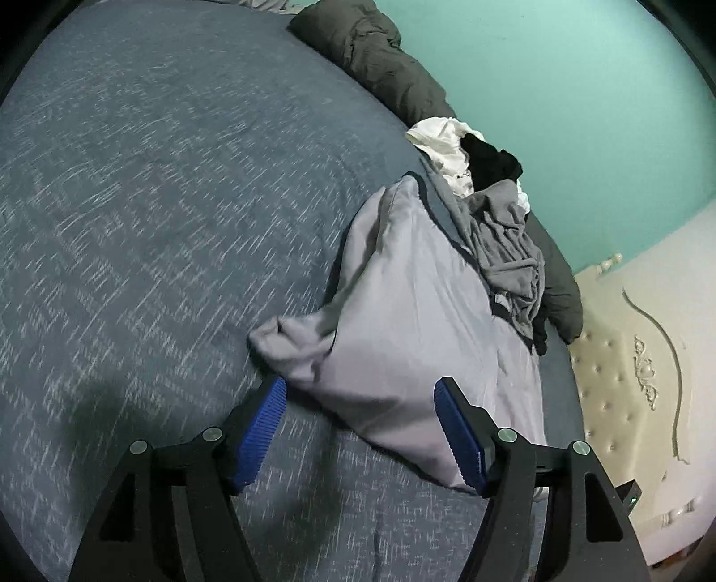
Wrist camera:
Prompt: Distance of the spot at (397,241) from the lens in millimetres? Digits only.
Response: 198

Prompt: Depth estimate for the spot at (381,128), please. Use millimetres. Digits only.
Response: 517

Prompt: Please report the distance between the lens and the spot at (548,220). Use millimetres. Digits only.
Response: 1109

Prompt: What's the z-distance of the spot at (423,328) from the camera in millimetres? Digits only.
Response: 180

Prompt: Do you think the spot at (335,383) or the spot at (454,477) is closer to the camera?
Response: spot at (335,383)

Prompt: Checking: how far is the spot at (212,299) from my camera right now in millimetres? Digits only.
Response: 138

